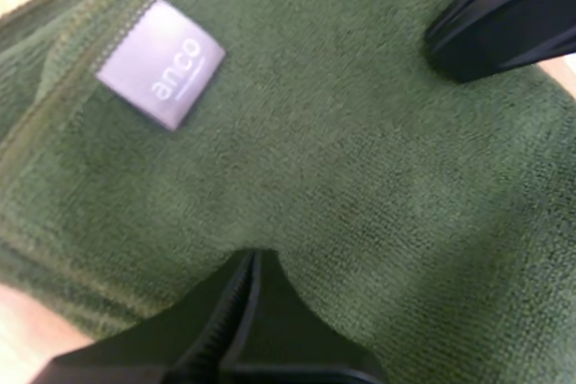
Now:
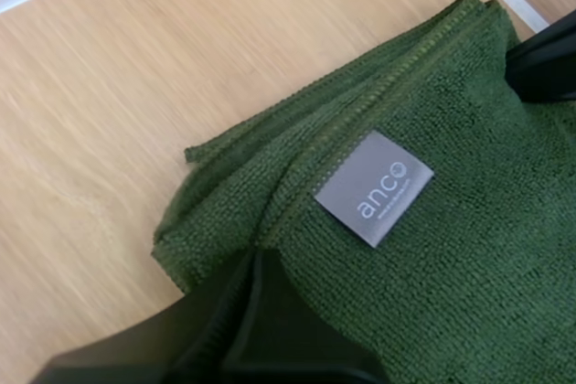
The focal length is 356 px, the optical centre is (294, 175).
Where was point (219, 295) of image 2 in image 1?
on the gripper
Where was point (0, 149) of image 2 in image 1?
out of view
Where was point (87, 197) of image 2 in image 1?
out of view
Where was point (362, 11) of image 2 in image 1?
out of view
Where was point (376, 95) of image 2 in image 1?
out of view
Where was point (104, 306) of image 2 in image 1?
out of view
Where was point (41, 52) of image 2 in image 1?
out of view
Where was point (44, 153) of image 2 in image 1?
out of view
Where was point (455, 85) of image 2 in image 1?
out of view
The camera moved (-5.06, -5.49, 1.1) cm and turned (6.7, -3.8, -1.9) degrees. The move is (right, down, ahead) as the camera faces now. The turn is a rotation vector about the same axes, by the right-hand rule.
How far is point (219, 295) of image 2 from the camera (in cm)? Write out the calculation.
Same point in image 1: it moves with the camera, so can't triangulate
Estimated depth ≈ 8.3 cm
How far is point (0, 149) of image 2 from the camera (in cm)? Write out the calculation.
Same point in image 1: out of view, so can't triangulate
Estimated depth ≈ 12.0 cm
